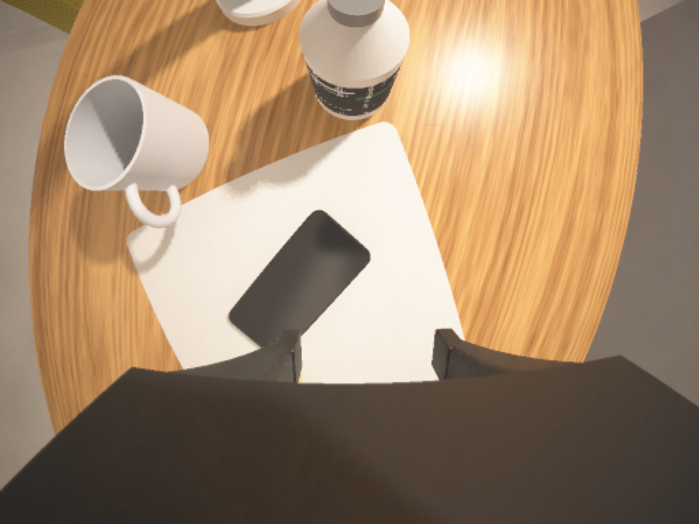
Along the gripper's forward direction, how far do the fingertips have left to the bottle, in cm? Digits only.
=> 6.1
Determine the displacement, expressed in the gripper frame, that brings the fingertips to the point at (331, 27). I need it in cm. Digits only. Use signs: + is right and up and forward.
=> [-1.6, +15.5, +5.3]
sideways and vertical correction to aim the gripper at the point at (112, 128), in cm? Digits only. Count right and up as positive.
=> [-21.4, +13.1]
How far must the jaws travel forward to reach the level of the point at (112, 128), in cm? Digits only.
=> 12.9
